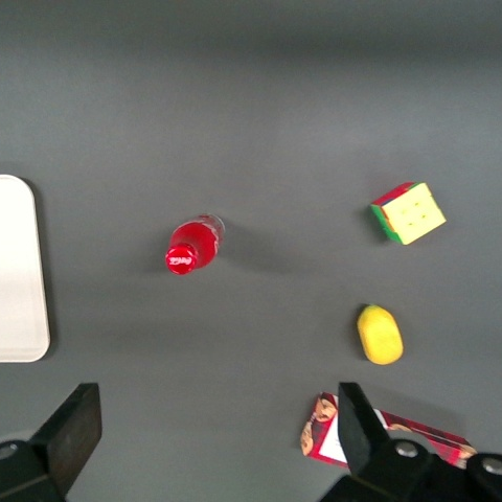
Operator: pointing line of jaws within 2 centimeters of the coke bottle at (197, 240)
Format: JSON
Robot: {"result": false}
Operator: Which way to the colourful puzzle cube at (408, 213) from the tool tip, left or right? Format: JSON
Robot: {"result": "right"}
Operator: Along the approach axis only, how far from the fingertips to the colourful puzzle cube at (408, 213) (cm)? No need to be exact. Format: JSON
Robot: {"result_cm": 34}
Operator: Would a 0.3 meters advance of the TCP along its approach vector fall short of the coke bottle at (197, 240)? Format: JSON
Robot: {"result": false}
